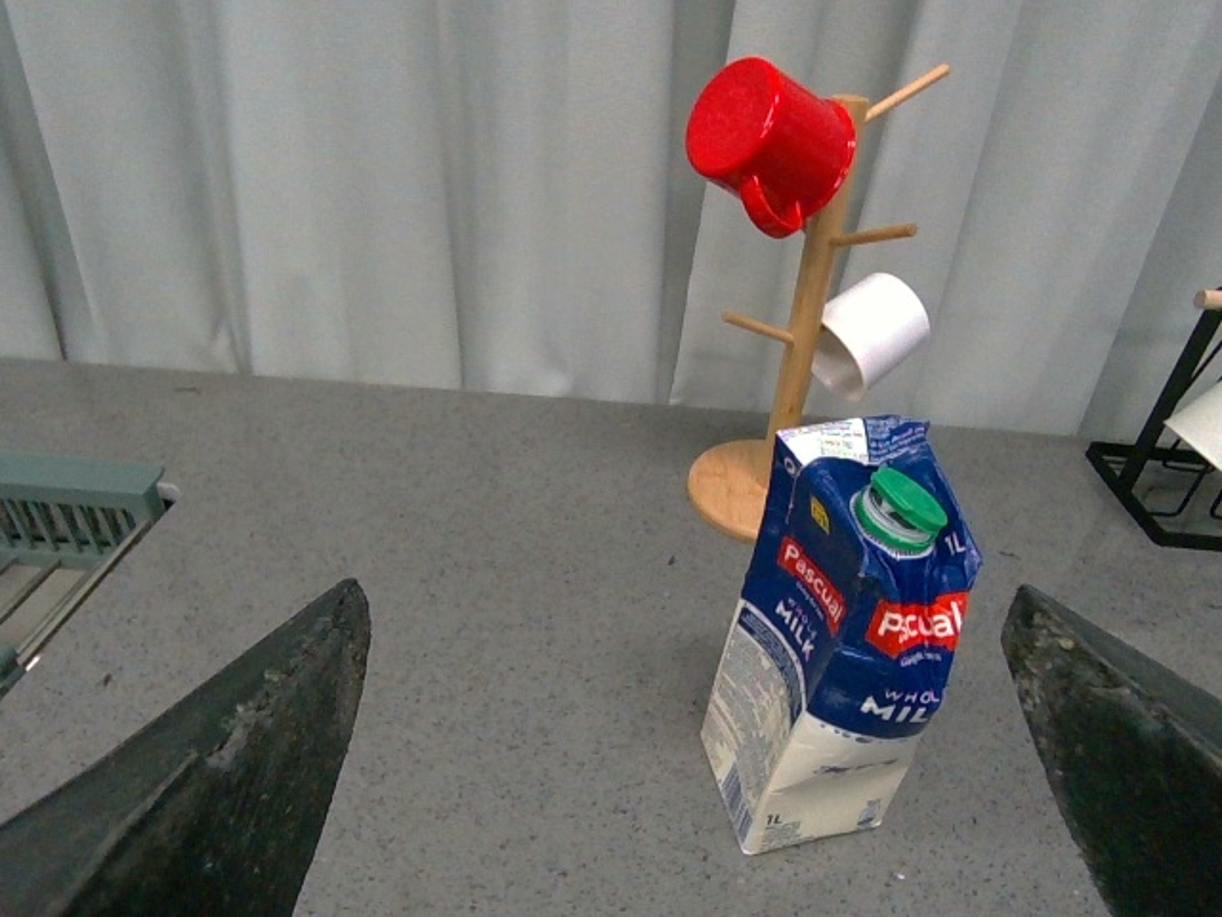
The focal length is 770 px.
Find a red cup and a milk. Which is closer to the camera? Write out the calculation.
Red cup: at (768, 144), depth ≈ 39.5 cm
Milk: at (850, 633), depth ≈ 27.3 cm
Compare the depths: 27.3 < 39.5
Answer: milk
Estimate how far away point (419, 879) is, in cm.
34.0
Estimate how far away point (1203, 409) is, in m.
0.545
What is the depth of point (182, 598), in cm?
47.6
